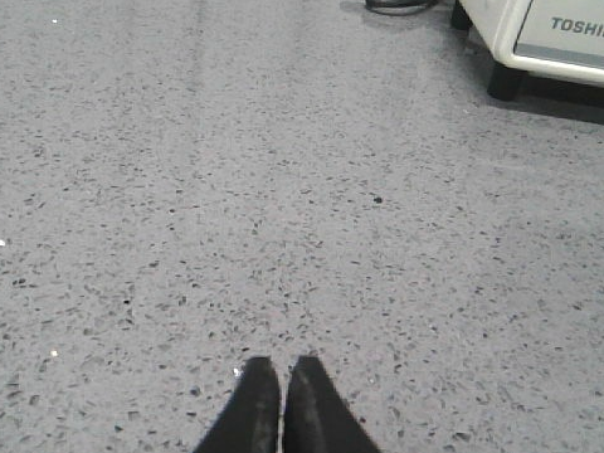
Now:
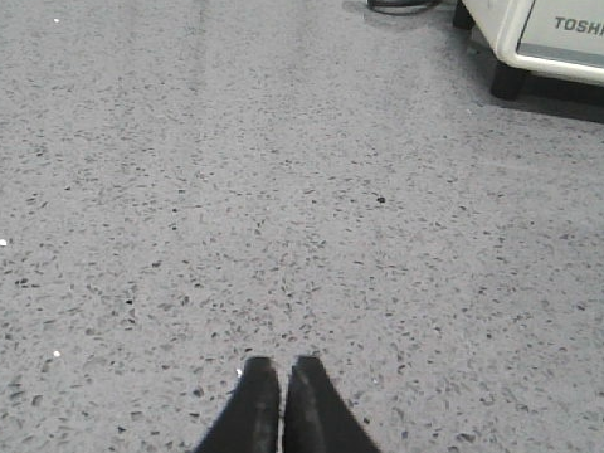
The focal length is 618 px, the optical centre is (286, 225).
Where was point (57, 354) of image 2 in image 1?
[54, 353]
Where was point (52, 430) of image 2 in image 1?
[49, 430]
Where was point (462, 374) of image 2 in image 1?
[458, 373]
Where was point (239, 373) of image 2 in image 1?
[236, 372]
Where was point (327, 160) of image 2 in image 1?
[325, 160]
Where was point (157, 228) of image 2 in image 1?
[155, 228]
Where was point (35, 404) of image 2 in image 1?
[33, 404]
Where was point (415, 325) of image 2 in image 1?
[412, 324]
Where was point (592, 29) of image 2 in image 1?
[588, 30]
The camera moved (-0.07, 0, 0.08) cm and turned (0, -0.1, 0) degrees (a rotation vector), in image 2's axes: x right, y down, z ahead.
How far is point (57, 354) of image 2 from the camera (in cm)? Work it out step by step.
Match in image 1: (54, 353)
Lens distortion: small
Corrected for the turn = (54, 353) rotated by (0, 0.1, 0) degrees = (55, 353)
Disparity in x = 55 - 57 = -2 px, too small to triangulate
Depth by eye: about 17.0 cm
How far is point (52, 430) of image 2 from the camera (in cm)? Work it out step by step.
Match in image 1: (49, 430)
Lens distortion: small
Corrected for the turn = (49, 430) rotated by (0, 0.1, 0) degrees = (50, 430)
Disparity in x = 50 - 52 = -2 px, too small to triangulate
Depth by eye: about 15.0 cm
